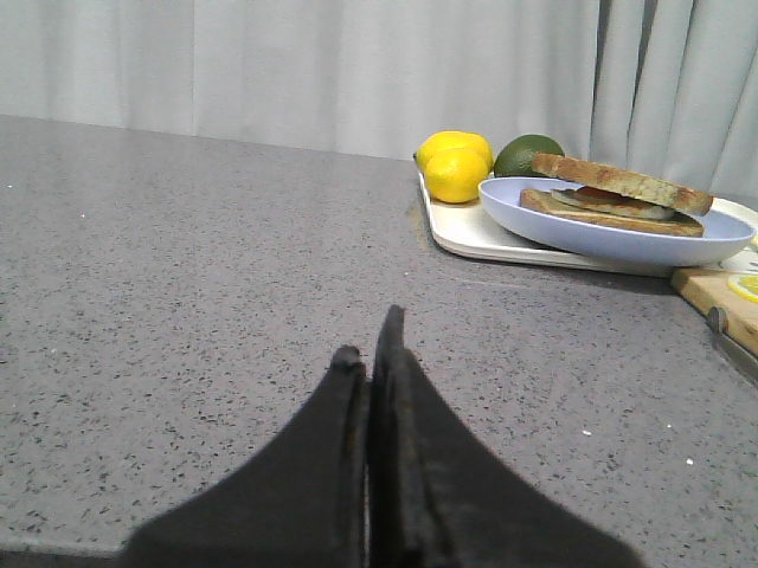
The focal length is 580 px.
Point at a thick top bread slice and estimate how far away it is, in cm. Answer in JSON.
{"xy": [601, 176], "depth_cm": 47.2}
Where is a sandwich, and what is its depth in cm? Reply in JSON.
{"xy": [617, 198], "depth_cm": 49.3}
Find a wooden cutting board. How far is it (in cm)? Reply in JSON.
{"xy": [704, 289], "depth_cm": 40.5}
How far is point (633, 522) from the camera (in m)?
0.220
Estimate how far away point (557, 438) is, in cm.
26.1
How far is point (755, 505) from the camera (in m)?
0.234
